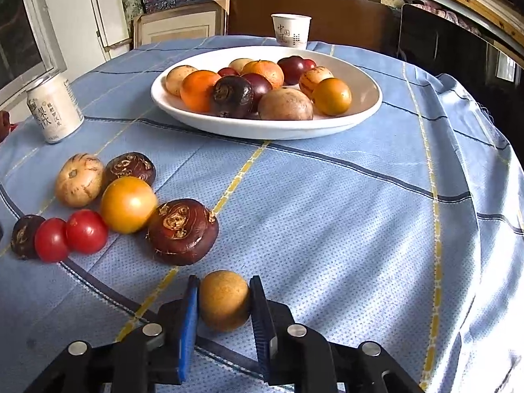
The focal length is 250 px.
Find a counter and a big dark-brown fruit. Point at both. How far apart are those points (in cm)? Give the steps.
Counter: pixel (345, 220), depth ~ 15.1 cm
Big dark-brown fruit: pixel (184, 231), depth ~ 13.6 cm
Offset in the image plane ~ 10.2 cm
Depth offset = 15.1 - 13.6 = 1.5 cm
Total distance = sqrt(offset in the image plane**2 + depth offset**2) = sqrt(10.2**2 + 1.5**2) = 10.3 cm
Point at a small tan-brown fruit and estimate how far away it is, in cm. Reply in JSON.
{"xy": [224, 301], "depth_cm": 10.5}
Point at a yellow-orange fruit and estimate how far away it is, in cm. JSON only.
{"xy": [332, 95], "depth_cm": 19.3}
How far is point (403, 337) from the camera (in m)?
0.10
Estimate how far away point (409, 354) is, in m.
0.09
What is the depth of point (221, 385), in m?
0.10
